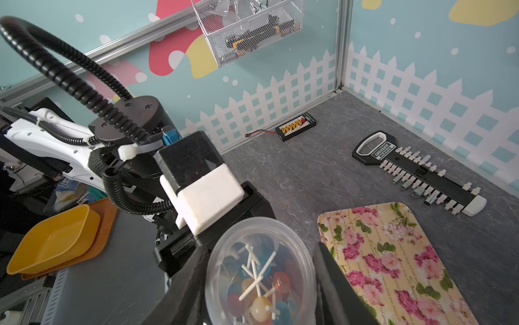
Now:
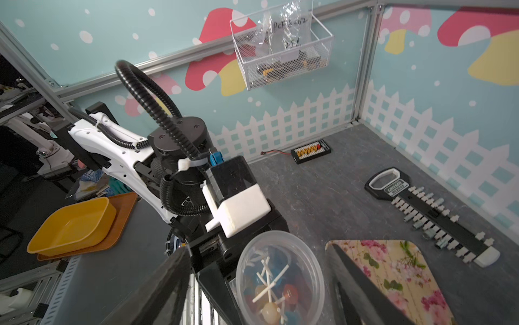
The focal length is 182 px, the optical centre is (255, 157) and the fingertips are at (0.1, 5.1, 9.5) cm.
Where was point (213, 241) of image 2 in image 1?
[187, 239]
